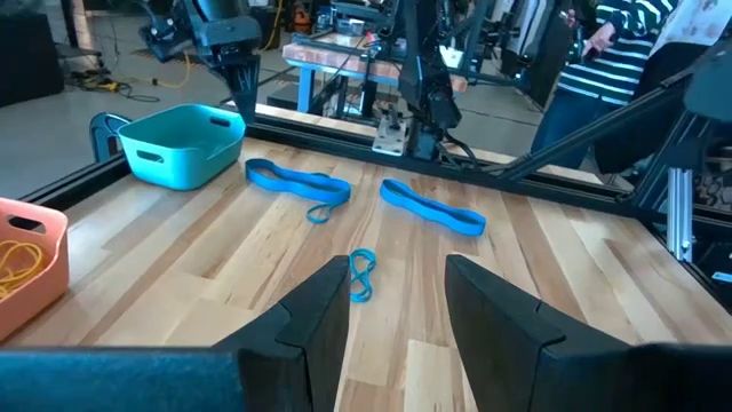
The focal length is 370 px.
What's the remaining forward stroke to the teal basket at (178,165)? 31.0 cm
What's the remaining forward stroke to the orange basket at (26,301)? 11.6 cm
How far left/right must the TCP travel to sit in line with the orange basket at (26,301)? left by 24.4 cm
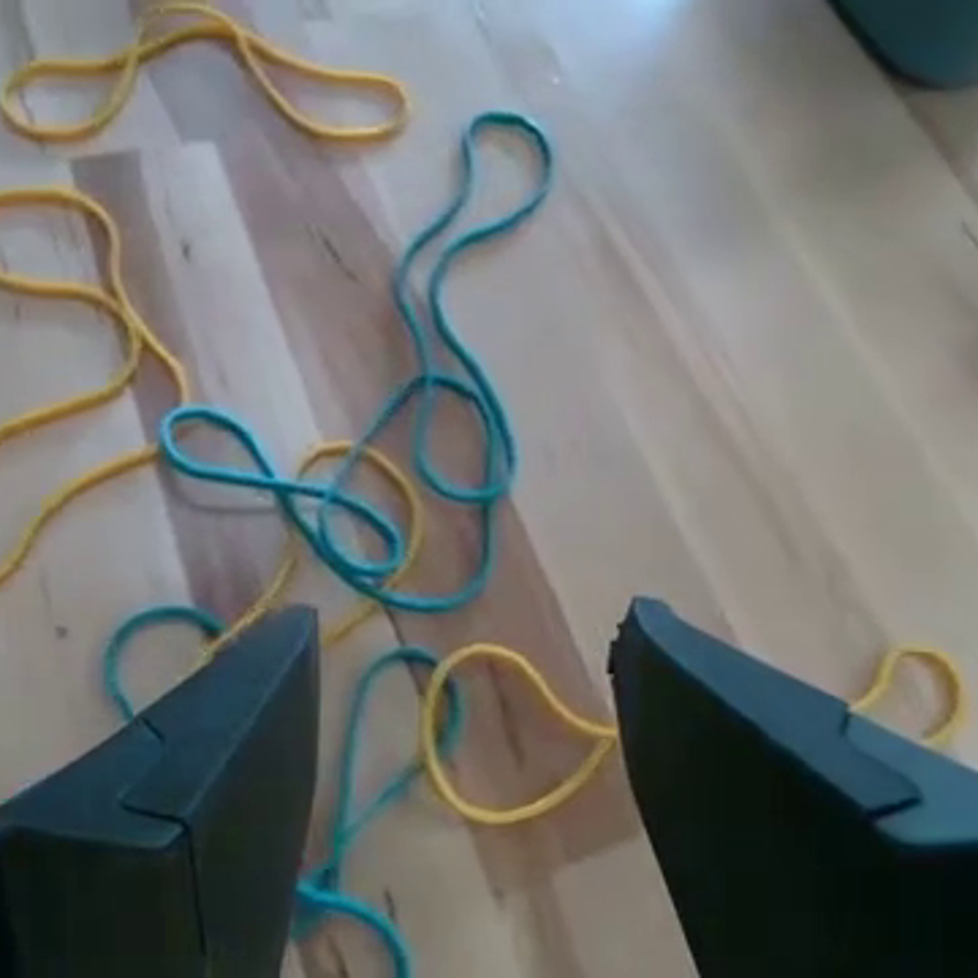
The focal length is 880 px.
What's the remaining forward stroke to the teal basket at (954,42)? 26.9 cm
How far left/right must the TCP travel to sit in line with the teal basket? right by 19.8 cm
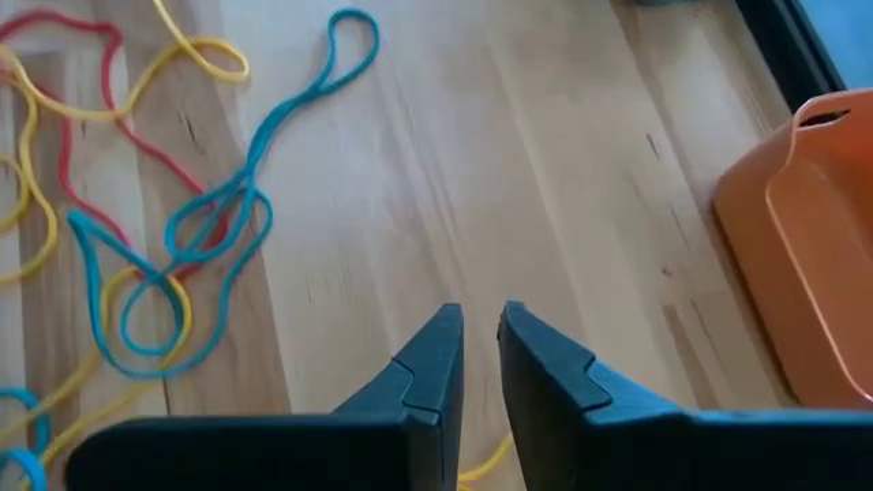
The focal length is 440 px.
What's the remaining forward stroke to the orange basket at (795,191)? 14.8 cm
How far left/right must the TCP travel to sit in line with the orange basket? right by 18.8 cm
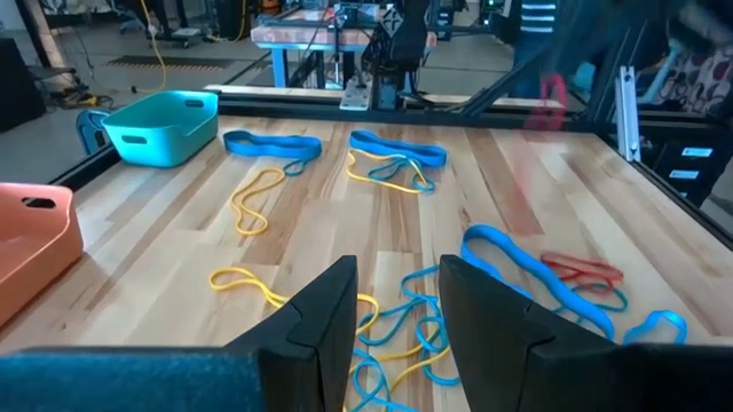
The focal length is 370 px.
What's the remaining forward stroke to the orange basket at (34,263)? 15.8 cm
How far left/right must the TCP travel to sit in line with the orange basket? left by 27.3 cm
